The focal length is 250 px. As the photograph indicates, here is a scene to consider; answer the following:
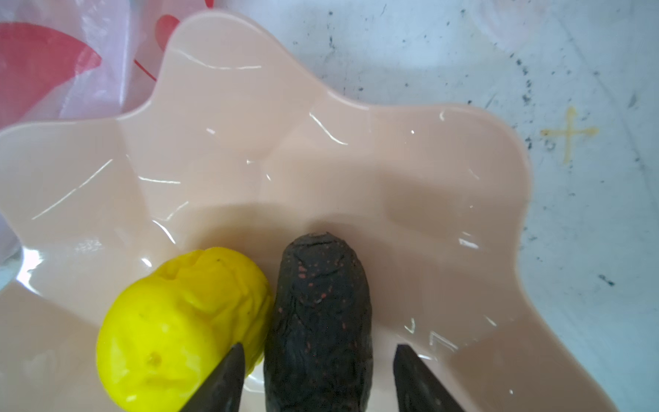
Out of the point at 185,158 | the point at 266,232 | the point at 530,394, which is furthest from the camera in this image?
the point at 266,232

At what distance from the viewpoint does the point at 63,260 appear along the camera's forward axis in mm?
114

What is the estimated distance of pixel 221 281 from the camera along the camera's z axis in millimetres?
98

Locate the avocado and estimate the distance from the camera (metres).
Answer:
[317,290], 0.096 metres

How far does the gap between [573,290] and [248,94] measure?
186 millimetres

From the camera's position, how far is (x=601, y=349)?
13.6cm

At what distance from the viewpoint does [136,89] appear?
117mm

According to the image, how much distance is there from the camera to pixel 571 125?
13.6cm

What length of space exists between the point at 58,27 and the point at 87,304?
12.4cm

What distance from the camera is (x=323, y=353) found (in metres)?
0.090

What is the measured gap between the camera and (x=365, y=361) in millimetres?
96

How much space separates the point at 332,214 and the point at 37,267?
0.141 meters

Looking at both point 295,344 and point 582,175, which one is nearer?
point 295,344

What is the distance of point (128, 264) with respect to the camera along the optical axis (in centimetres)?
12.9

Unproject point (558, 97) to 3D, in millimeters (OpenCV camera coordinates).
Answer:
(119, -52, 137)

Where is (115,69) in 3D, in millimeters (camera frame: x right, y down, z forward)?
(-100, -59, 115)

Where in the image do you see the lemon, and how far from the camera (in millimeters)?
(178,327), 83 millimeters

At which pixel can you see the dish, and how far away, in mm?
(241, 136), 111 mm

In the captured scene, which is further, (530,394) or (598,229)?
(598,229)

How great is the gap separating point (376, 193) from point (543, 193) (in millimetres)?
97
